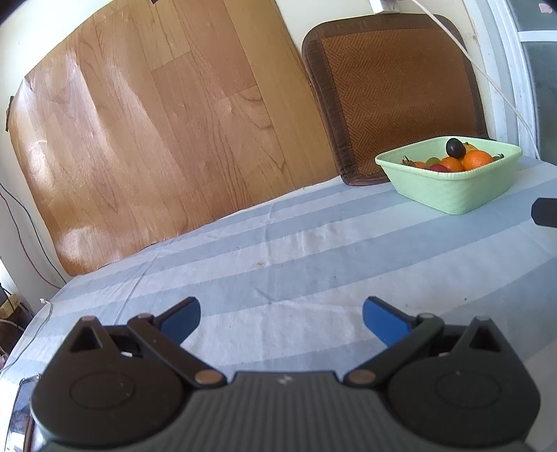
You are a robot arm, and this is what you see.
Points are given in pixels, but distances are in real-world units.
I'm wondering how far pixel (x=164, y=144) is from pixel (x=501, y=203). Tell me briefly.
distance from pixel (x=501, y=203) to pixel (x=164, y=144) is roughly 56.4 cm

Which of the two, pixel (x=446, y=119) or pixel (x=501, y=203), is further from the camera? Use a full sentence.
Looking at pixel (x=446, y=119) and pixel (x=501, y=203), the one further back is pixel (x=446, y=119).

depth of pixel (x=85, y=174)
Use a full sentence.
The estimated depth of pixel (x=85, y=174) from the camera is 45.9 cm.

Pixel (x=77, y=189) is how far from the camera? Tell me briefly.
The image puts pixel (x=77, y=189) at a depth of 47.3 cm.

Is the camera more than 90 cm away from pixel (x=164, y=144)? (yes/no)
no

